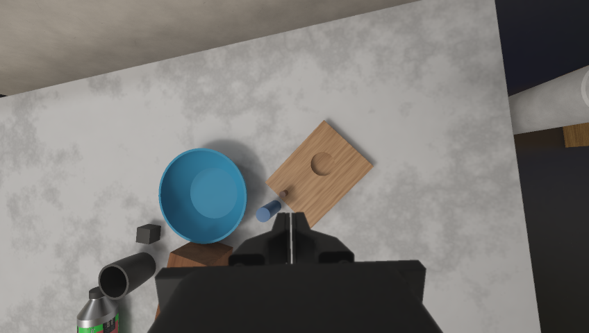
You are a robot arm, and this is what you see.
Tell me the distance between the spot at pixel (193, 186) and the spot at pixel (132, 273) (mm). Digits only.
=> 192
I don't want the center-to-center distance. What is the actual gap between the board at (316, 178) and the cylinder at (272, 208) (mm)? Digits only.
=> 11
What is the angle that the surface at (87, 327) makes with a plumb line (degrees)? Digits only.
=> 70
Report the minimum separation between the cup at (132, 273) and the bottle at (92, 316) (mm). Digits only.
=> 43
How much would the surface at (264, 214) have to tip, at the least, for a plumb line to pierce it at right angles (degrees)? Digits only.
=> 0
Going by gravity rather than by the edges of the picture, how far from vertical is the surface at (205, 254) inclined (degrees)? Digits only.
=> 0
